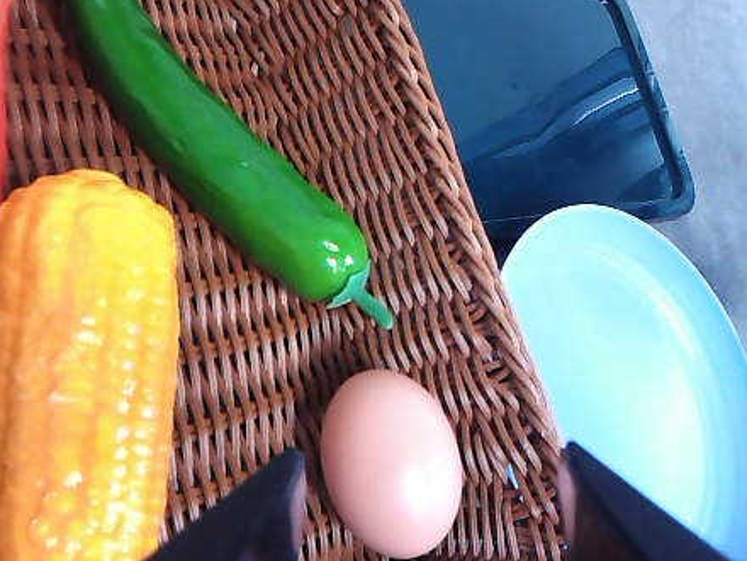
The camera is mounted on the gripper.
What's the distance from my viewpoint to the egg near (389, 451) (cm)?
about 23.8 centimeters
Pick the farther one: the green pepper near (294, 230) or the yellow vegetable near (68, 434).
the green pepper
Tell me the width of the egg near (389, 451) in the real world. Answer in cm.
about 4.4 centimeters
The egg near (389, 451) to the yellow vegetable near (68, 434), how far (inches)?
about 3.7 inches
